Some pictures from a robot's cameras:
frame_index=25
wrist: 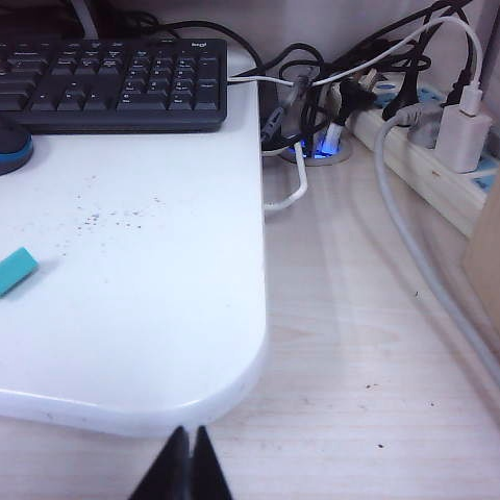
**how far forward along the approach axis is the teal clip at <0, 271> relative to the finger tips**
Estimated 5 inches.

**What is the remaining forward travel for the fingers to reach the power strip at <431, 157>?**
About 12 inches along the axis.

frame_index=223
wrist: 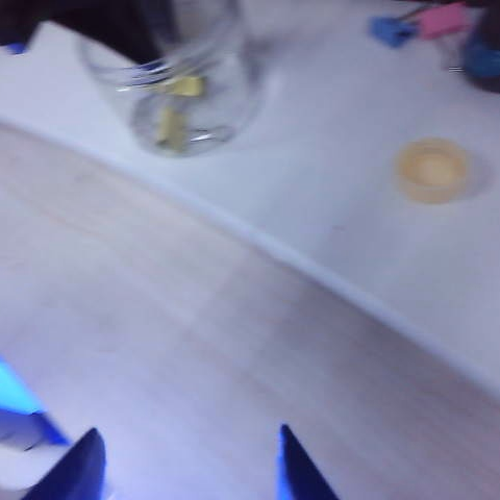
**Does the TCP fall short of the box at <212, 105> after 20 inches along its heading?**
No

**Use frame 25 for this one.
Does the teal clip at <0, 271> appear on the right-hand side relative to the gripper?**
No

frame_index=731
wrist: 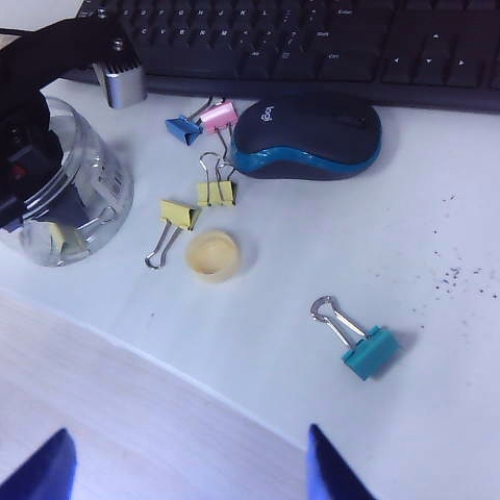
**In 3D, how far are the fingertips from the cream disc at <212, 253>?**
Looks like 8 inches.

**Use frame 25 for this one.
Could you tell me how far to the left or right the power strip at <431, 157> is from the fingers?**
Close to 6 inches right.

